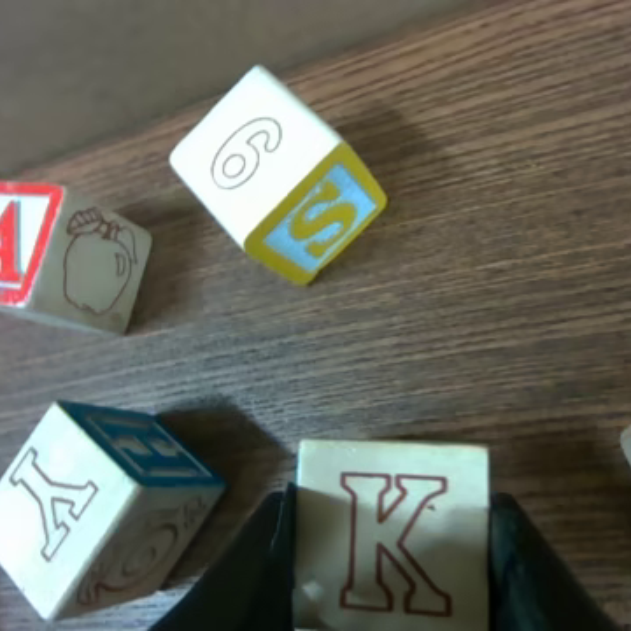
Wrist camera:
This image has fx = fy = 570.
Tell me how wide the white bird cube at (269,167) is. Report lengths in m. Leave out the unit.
0.029
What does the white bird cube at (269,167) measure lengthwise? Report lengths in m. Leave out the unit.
0.041
